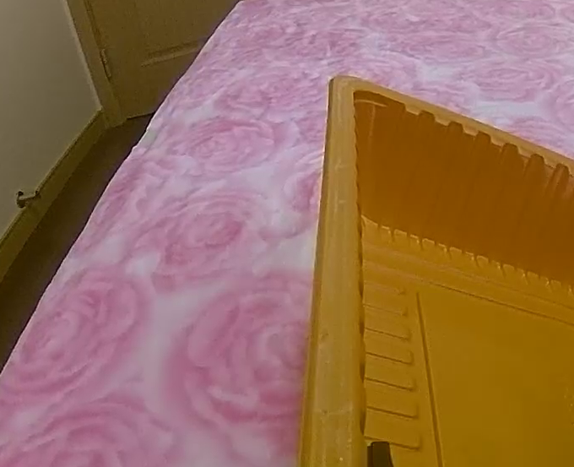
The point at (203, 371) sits 12.6 inches from the camera.
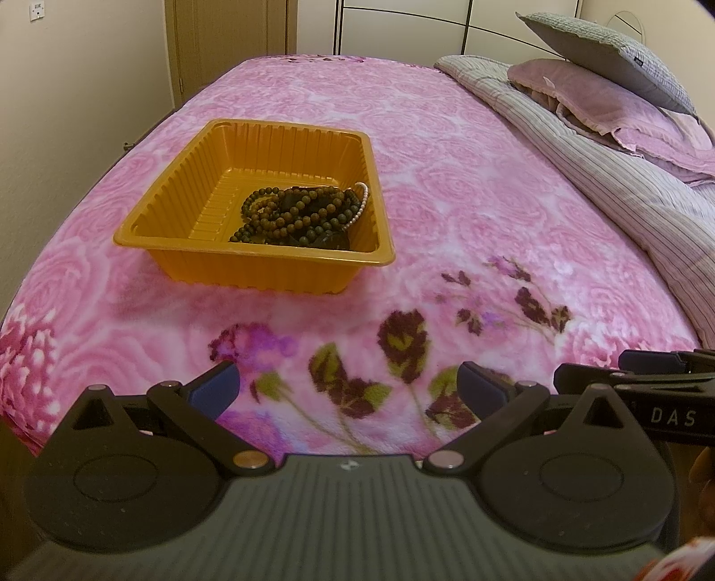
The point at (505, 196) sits 17.8 inches from the camera.
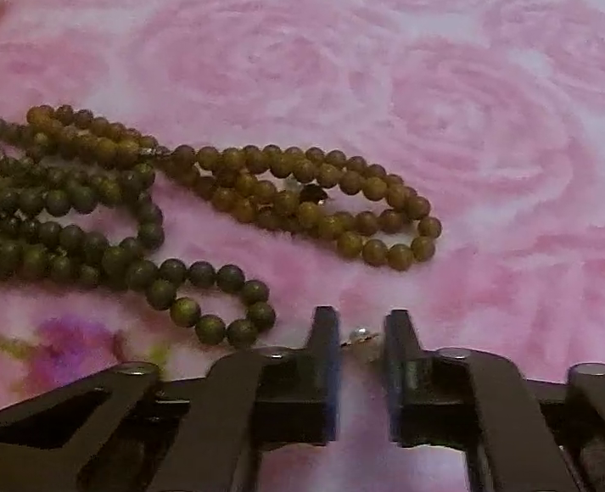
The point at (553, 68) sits 11.7 inches from the camera.
